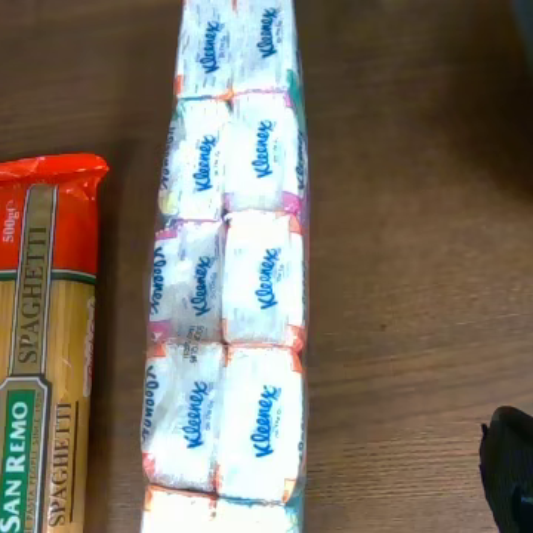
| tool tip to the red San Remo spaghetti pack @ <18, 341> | 17.5 cm |
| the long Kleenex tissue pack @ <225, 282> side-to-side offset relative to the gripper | Left by 0.9 cm |
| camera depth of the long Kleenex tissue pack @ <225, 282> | 18.9 cm |
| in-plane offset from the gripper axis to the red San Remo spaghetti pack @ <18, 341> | Left by 11.1 cm, then down by 6.1 cm |
